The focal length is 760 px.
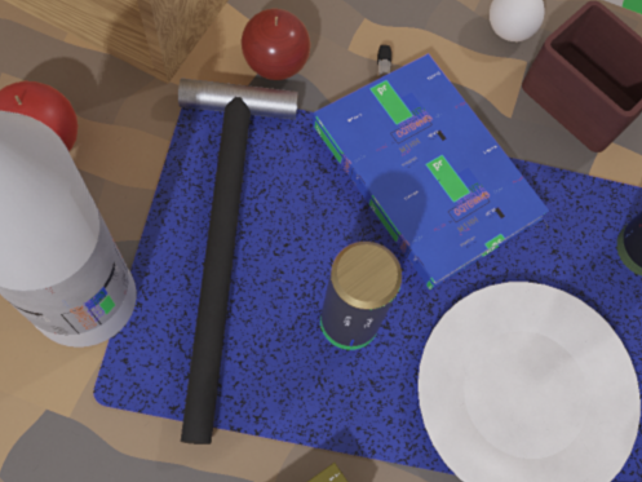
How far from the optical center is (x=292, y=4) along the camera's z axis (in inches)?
31.90

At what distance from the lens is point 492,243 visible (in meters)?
0.700

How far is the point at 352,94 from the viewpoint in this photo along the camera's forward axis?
748mm

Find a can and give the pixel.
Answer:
(359,293)

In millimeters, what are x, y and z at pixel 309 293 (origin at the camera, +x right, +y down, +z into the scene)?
(-10, 48, 692)

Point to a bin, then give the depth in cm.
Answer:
(602, 65), 79.5 cm

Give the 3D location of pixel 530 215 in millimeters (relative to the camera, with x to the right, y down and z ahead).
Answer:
(199, -25, 713)

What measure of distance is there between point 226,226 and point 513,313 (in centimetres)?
27.1

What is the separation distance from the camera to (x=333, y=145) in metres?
0.732

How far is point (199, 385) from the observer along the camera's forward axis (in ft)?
2.067

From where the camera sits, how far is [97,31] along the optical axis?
0.765 metres

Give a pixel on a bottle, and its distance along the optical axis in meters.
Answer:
(18,213), 0.439 meters

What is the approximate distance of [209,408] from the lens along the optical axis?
24.69 inches

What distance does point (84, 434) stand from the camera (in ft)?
2.092
